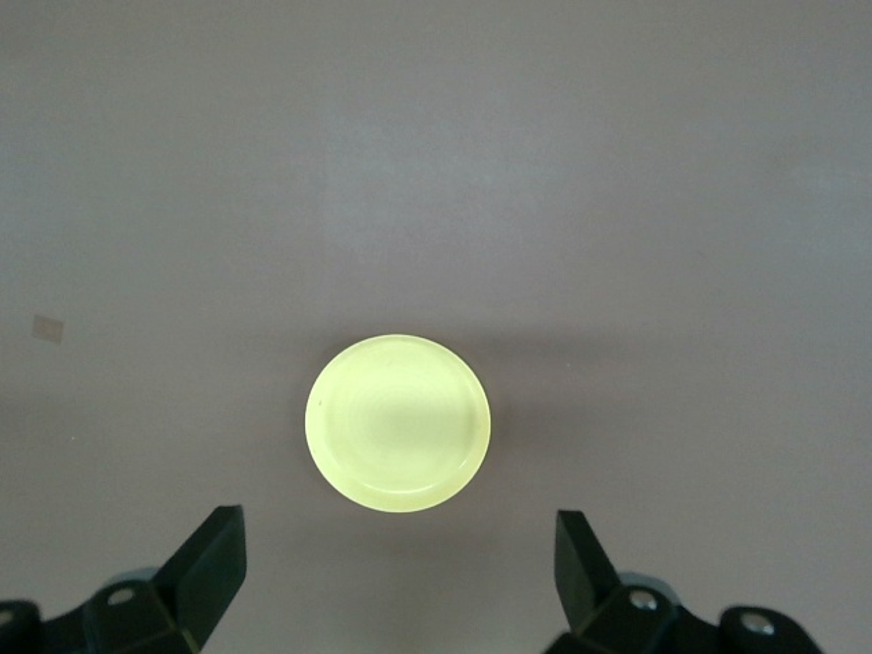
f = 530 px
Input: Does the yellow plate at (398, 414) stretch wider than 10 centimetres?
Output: yep
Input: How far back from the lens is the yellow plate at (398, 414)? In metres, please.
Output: It's about 0.540 metres away.
